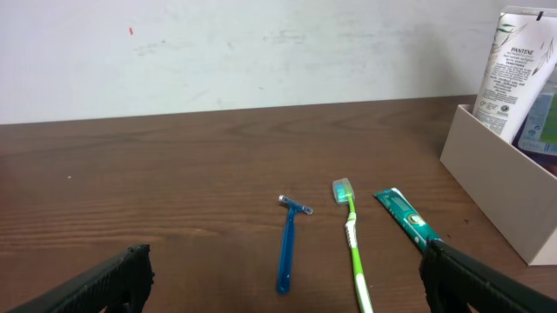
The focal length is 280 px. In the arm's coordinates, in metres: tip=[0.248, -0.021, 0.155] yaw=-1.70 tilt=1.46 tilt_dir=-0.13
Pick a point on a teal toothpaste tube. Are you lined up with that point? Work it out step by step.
Teal toothpaste tube: at (419, 230)
Where the gripper would land, going straight down: below the image
Gap right in the image ≈ 0.147 m
Gap up in the image ≈ 0.147 m
Image right, in the arm's axes = (cos(yaw), sin(yaw)) = (cos(-1.70), sin(-1.70)) = (-0.129, -0.992)
Image up, in the arm's axes = (-sin(yaw), cos(yaw)) = (0.992, -0.129)
Move = gap right · image right + gap up · image up = 0.147 · (-0.129, -0.992) + 0.147 · (0.992, -0.129) = (0.127, -0.165) m
New position = tip + move = (0.248, -0.021) + (0.127, -0.165) = (0.375, -0.186) m
Distance to move = √(0.127² + (-0.165)²) = 0.208 m
Lined up (within 0.02 m)? 0.208 ≥ 0.02, so no
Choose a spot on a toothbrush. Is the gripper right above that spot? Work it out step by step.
Toothbrush: at (343, 191)
Where the gripper would land, going straight down: below the image
Gap right in the image ≈ 0.081 m
Gap up in the image ≈ 0.218 m
Image right, in the arm's axes = (cos(yaw), sin(yaw)) = (cos(-1.70), sin(-1.70)) = (-0.129, -0.992)
Image up, in the arm's axes = (-sin(yaw), cos(yaw)) = (0.992, -0.129)
Move = gap right · image right + gap up · image up = 0.081 · (-0.129, -0.992) + 0.218 · (0.992, -0.129) = (0.206, -0.108) m
New position = tip + move = (0.248, -0.021) + (0.206, -0.108) = (0.454, -0.129) m
Distance to move = √(0.206² + (-0.108)²) = 0.233 m
Lined up (within 0.02 m)? 0.233 ≥ 0.02, so no
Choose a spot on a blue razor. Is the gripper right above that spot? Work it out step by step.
Blue razor: at (297, 208)
Where the gripper would land, going straight down: below the image
Gap right in the image ≈ 0.021 m
Gap up in the image ≈ 0.199 m
Image right, in the arm's axes = (cos(yaw), sin(yaw)) = (cos(-1.70), sin(-1.70)) = (-0.129, -0.992)
Image up, in the arm's axes = (-sin(yaw), cos(yaw)) = (0.992, -0.129)
Move = gap right · image right + gap up · image up = 0.021 · (-0.129, -0.992) + 0.199 · (0.992, -0.129) = (0.195, -0.047) m
New position = tip + move = (0.248, -0.021) + (0.195, -0.047) = (0.443, -0.068) m
Distance to move = √(0.195² + (-0.047)²) = 0.201 m
Lined up (within 0.02 m)? 0.201 ≥ 0.02, so no
